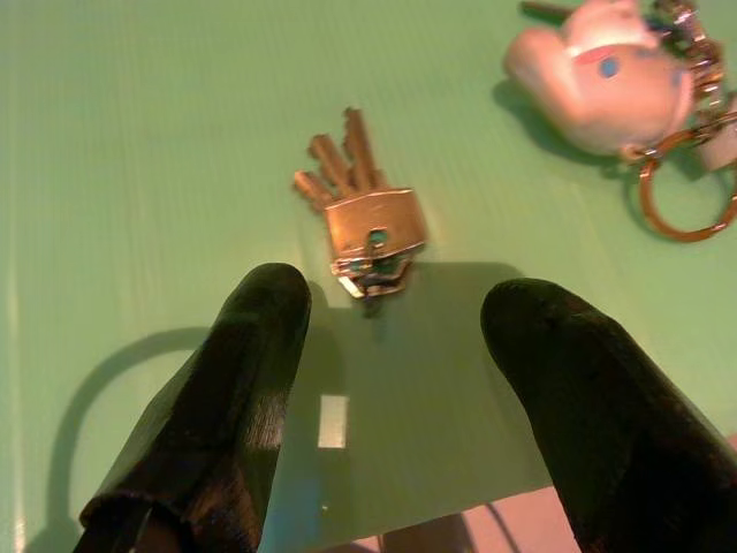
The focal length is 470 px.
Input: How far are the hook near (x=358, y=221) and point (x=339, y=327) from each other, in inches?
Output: around 1.2 inches
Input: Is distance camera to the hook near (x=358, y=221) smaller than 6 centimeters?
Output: no
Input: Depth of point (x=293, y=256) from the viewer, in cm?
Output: around 13.8 centimeters
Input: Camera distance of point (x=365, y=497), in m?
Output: around 0.118 meters
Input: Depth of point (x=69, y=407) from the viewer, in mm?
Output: around 131 millimeters
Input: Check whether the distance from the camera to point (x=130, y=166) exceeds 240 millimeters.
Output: no
